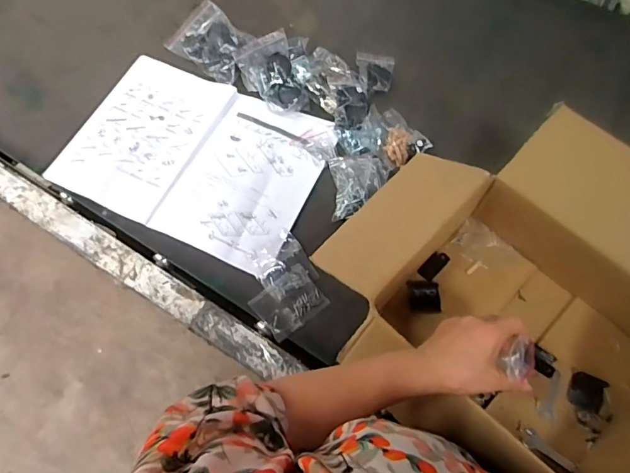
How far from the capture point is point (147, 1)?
891mm

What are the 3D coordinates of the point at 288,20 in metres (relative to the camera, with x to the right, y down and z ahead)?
(-0.050, -0.413, 0.858)

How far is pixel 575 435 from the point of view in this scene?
581 millimetres

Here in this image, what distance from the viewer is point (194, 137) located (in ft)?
2.494

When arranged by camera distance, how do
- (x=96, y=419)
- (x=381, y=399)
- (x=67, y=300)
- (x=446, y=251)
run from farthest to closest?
(x=67, y=300) → (x=96, y=419) → (x=446, y=251) → (x=381, y=399)

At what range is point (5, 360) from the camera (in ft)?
4.936

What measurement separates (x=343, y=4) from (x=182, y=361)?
116.1cm

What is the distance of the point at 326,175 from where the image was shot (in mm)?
720

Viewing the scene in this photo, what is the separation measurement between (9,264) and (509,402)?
1755 millimetres

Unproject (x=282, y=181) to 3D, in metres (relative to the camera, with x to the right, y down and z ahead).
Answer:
(-0.052, -0.089, 0.724)

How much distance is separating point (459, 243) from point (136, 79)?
63.5 centimetres

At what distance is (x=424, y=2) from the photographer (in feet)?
2.795

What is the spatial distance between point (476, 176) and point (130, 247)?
1.705ft

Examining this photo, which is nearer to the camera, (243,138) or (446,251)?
(446,251)

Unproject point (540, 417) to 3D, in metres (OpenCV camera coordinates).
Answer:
(0.293, 0.236, 0.583)

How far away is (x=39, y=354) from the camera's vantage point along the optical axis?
1504mm

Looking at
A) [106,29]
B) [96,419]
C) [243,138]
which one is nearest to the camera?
[243,138]

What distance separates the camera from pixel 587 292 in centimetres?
62.6

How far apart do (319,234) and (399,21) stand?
0.458 meters

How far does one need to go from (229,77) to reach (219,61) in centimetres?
3.0

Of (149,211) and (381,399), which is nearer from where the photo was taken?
(381,399)

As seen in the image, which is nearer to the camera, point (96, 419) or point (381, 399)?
point (381, 399)

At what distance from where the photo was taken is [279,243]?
679 mm
